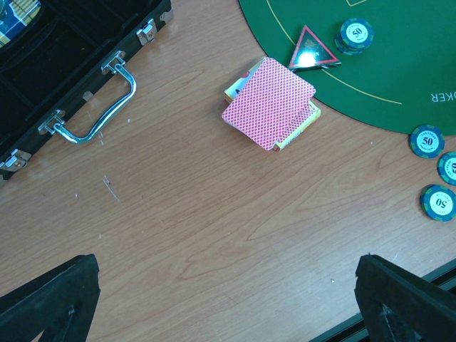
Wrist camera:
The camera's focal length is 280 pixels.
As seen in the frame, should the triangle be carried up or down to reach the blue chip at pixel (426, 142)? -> down
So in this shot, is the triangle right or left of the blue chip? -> left
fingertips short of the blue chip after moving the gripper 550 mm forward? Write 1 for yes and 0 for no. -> 0
